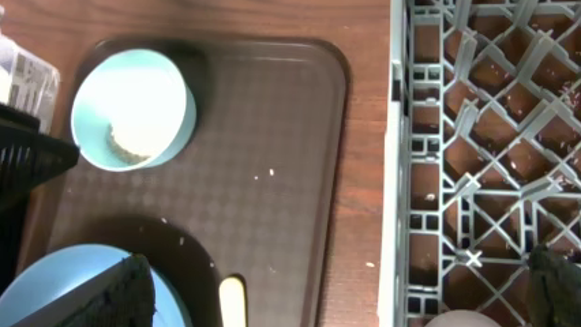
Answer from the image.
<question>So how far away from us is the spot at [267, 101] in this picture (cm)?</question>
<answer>Approximately 44.4 cm.</answer>
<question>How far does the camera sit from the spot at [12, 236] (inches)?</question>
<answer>Approximately 19.0 in.</answer>
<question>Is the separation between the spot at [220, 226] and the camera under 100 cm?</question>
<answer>Yes.</answer>
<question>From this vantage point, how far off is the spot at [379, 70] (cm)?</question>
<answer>Approximately 42.1 cm.</answer>
